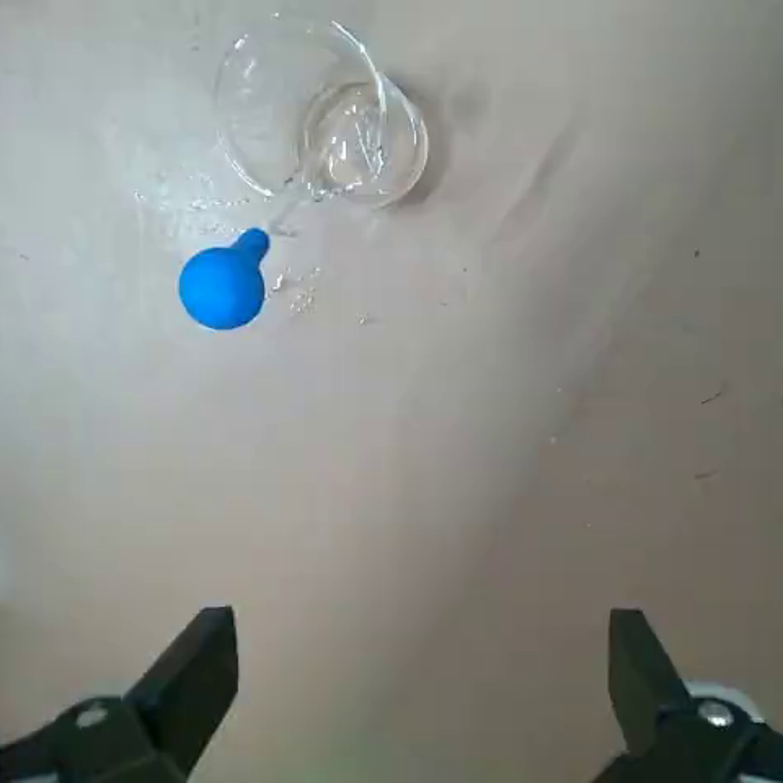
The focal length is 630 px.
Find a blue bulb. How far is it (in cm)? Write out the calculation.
Pixel: (222, 284)
Edge pixels: (180, 278), (261, 278)
Size in the image = 261 - 180 = 81 px
Physical size ≈ 3.2 cm
Depth = focal length · physical size / size in the image = 630 · 3.2 / 81 = 24.9 cm
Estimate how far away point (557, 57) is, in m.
0.403
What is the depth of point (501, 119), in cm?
41.6
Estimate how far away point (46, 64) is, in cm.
45.3
